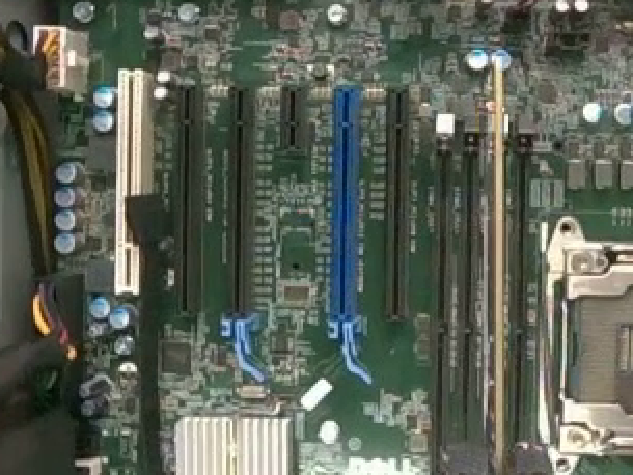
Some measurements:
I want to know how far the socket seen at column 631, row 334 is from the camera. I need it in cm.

Depth: 30.8 centimetres.

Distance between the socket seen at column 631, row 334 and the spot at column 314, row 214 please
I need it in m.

Around 0.134 metres.

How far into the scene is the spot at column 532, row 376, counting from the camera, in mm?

About 317 millimetres.

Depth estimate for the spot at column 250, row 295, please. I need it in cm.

The depth is 32.7 centimetres.

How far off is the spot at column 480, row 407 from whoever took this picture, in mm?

About 319 millimetres from the camera.

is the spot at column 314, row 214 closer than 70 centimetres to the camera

yes

